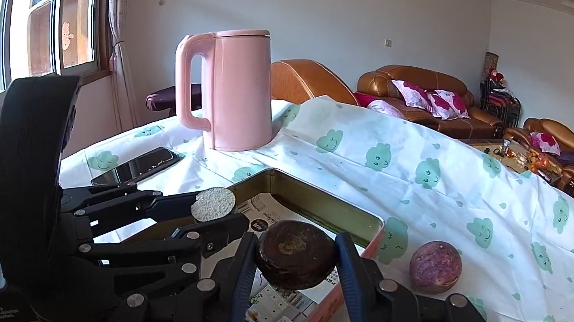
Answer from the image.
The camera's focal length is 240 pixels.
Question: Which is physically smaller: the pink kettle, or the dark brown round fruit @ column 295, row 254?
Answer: The dark brown round fruit.

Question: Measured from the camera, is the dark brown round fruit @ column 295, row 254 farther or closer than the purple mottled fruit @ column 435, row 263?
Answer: Closer.

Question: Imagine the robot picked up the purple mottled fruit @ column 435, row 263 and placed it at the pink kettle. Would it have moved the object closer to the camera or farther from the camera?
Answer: Farther.

